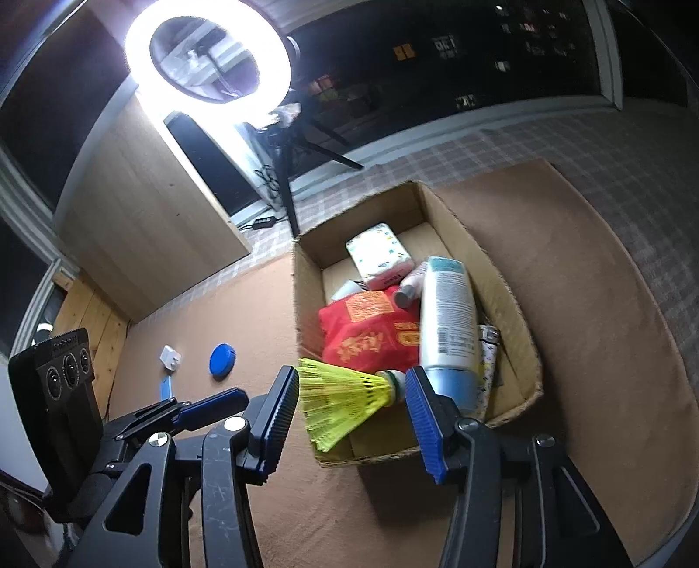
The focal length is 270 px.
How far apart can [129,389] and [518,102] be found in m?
1.109

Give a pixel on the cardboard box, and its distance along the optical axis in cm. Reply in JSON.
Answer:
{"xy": [511, 306], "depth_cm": 16.6}

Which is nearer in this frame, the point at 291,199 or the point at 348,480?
the point at 348,480

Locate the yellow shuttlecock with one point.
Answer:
[341, 393]

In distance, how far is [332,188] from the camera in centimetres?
47.8

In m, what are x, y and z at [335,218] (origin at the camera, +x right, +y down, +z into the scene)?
(-0.018, -0.099, 0.304)

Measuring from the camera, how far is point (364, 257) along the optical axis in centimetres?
28.5

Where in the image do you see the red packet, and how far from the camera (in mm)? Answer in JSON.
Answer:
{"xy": [371, 337], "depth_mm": 212}

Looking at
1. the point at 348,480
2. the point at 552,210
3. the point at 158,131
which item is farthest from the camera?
the point at 158,131

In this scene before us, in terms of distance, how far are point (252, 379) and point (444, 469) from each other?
0.984 ft

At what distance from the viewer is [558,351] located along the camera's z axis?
17.6 cm

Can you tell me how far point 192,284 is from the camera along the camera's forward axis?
542mm

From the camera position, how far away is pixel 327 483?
0.684 ft

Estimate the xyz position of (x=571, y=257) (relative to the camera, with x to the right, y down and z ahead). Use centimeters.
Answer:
(22.7, -4.7, 20.6)

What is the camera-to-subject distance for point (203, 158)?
445mm

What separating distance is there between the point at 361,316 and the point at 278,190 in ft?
1.201

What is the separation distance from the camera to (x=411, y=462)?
19.1cm

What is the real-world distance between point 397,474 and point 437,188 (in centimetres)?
35.4

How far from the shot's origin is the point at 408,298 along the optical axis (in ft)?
0.726

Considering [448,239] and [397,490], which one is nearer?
[397,490]
